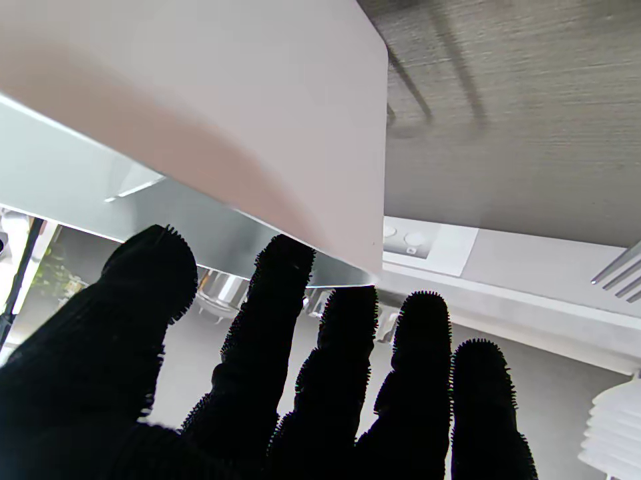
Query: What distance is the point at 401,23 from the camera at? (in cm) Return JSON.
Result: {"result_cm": 16}
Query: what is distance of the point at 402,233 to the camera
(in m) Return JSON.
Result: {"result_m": 0.43}
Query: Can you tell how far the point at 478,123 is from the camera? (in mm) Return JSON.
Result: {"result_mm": 209}
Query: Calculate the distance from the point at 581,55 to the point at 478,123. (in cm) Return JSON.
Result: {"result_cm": 6}
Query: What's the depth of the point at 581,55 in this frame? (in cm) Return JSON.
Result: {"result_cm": 15}
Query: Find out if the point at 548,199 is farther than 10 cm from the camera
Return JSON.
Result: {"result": true}
